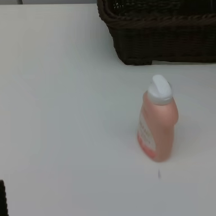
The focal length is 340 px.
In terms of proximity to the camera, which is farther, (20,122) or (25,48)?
(25,48)

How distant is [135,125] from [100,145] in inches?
2.28

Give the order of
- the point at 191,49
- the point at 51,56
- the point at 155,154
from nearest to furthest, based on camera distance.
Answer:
1. the point at 155,154
2. the point at 191,49
3. the point at 51,56

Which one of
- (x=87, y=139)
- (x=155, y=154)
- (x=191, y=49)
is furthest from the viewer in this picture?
(x=191, y=49)

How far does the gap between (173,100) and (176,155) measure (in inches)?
3.87

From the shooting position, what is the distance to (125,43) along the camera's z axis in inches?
19.70

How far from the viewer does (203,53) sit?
20.72 inches

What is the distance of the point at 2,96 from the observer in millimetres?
508

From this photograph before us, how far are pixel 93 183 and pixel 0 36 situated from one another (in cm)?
33.4

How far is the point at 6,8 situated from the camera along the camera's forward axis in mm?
657

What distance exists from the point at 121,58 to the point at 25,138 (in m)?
0.196

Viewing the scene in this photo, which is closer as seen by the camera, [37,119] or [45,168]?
[45,168]

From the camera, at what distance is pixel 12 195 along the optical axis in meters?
0.402

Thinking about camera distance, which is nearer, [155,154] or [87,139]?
[155,154]

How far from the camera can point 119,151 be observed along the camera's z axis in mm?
443

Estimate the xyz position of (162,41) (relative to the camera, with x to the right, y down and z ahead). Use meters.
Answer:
(0.079, -0.096, 0.496)

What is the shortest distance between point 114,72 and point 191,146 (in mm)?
174

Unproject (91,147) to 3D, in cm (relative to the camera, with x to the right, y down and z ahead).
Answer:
(-2.2, 5.1, 44.7)

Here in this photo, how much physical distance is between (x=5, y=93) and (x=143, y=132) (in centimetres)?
22.4

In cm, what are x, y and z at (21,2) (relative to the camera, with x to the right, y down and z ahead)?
(-17.5, -21.4, 70.2)

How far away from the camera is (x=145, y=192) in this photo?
40.4cm

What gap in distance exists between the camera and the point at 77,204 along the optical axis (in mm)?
395

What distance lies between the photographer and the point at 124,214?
38.6cm
